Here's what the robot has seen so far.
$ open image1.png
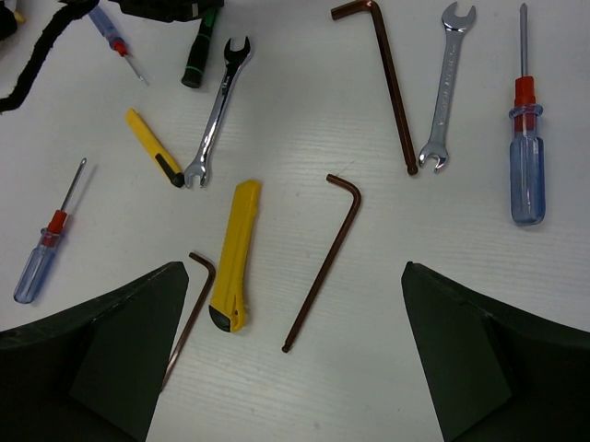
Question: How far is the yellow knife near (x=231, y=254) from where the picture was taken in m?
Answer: 0.301

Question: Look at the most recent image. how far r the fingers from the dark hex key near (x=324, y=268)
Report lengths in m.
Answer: 0.138

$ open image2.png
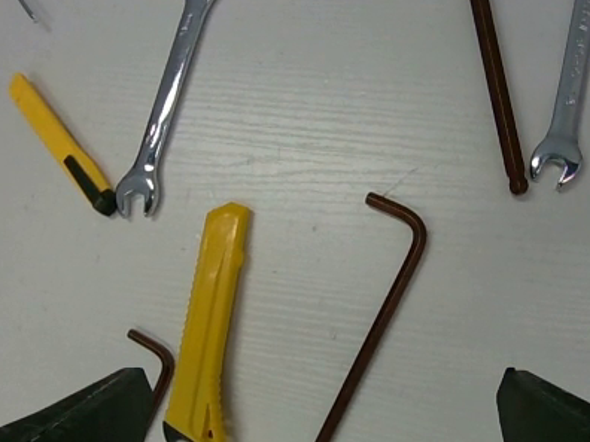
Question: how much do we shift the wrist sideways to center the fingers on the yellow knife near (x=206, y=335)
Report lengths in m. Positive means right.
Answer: -0.054

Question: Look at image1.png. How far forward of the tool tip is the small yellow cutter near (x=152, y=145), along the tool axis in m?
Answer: 0.195

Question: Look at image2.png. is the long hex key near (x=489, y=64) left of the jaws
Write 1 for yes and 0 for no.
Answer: 0

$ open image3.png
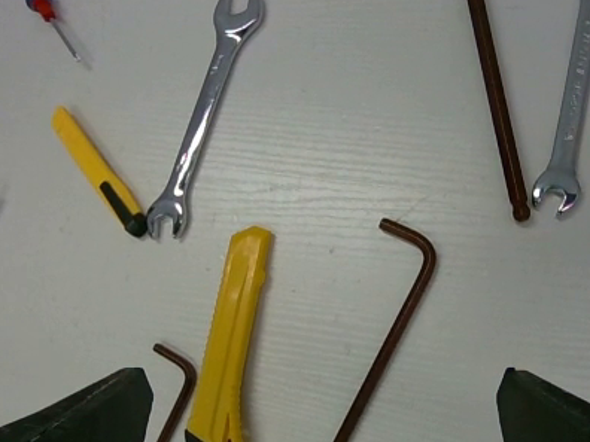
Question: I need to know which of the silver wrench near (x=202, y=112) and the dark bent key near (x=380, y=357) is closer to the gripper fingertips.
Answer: dark bent key

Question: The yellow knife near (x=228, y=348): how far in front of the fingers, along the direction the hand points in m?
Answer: 0.094

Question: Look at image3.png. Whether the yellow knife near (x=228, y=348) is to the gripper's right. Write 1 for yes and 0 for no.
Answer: 0

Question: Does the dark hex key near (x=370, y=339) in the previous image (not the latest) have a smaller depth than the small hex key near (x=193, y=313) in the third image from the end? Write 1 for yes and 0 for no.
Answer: 1

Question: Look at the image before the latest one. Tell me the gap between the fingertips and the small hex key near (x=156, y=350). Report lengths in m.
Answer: 0.167

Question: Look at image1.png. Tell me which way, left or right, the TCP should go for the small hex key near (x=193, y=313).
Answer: left

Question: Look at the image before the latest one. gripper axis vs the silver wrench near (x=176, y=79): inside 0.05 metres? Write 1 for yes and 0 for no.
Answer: 0

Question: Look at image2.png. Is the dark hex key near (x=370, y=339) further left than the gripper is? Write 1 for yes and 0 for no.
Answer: 0

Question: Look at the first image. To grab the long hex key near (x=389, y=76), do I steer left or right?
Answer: right

